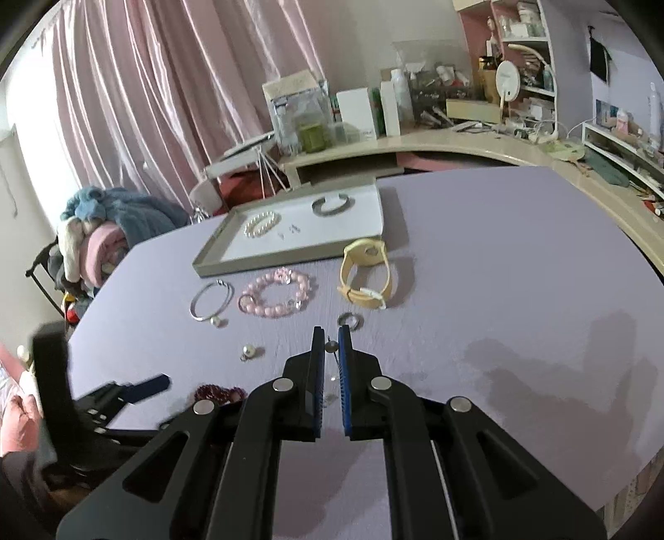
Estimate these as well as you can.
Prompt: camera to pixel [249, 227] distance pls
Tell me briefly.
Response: The camera is separated from pixel [249, 227] by 46.2 centimeters.

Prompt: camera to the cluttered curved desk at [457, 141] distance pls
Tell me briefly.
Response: The camera is separated from the cluttered curved desk at [457, 141] by 64.9 centimeters.

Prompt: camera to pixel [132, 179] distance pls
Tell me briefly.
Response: The camera is separated from pixel [132, 179] by 107.1 centimeters.

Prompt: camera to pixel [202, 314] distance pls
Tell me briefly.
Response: The camera is separated from pixel [202, 314] by 31.7 centimeters.

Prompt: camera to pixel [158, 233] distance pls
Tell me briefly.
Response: The camera is separated from pixel [158, 233] by 102.0 centimeters.

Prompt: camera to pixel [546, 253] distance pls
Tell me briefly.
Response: The camera is separated from pixel [546, 253] by 24.1 centimeters.

